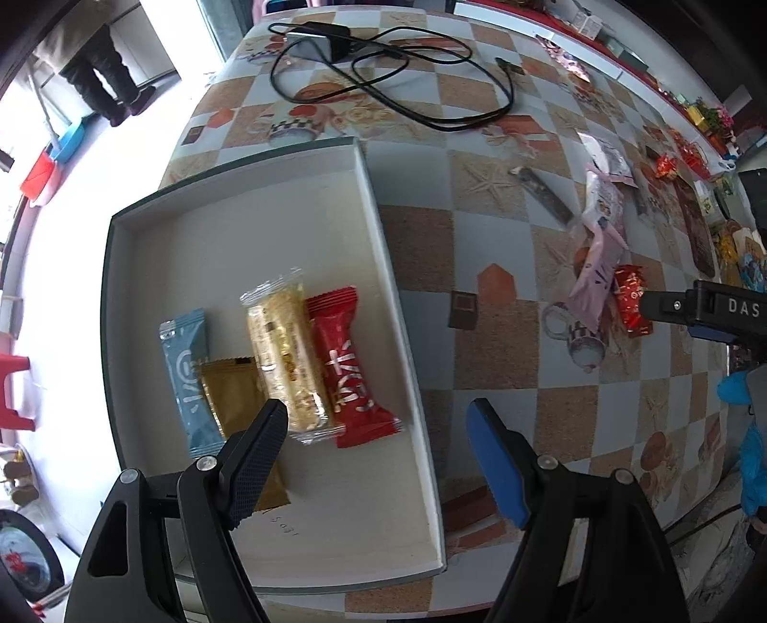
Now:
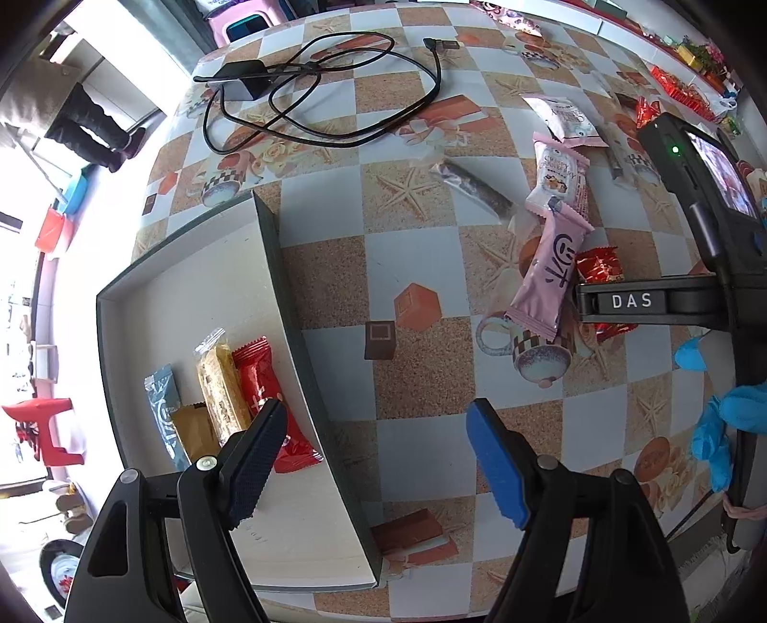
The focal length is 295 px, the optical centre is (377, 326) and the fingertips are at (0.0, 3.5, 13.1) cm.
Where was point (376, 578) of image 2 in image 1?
[442, 562]
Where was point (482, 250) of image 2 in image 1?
[547, 248]
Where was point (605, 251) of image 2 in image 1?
[634, 268]
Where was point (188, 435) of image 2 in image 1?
[223, 396]
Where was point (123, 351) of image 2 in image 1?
[130, 291]
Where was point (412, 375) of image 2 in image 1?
[489, 348]
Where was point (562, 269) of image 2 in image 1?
[607, 275]
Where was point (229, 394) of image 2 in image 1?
[302, 346]
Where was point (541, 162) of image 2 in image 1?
[592, 188]
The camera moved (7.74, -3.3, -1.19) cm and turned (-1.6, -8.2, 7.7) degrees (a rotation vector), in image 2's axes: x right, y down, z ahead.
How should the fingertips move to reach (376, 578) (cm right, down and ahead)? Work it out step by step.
Same point in image 1: (442, 562)
Lens distortion: too large to triangulate
Estimated depth ≈ 14.0 cm
Right of the camera ≈ -0.1 cm
Down from the camera ≈ 16.3 cm
From the fingertips = (right, down, depth) - fingertips = (-0.1, 16.3, 14.0) - (0.0, 3.5, 13.1) = (-0.1, 12.8, 0.9) cm
Would closing now pinch that exact spot? no
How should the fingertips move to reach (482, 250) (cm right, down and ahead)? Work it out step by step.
Same point in image 1: (547, 248)
Lens distortion: too large to triangulate
Estimated depth ≈ 18.4 cm
Right of the camera ≈ 7.0 cm
Down from the camera ≈ -5.1 cm
From the fingertips = (right, down, depth) - fingertips = (7.0, -5.1, 18.4) - (0.0, 3.5, 13.1) = (7.0, -8.6, 5.3) cm
Would closing now pinch that exact spot? no
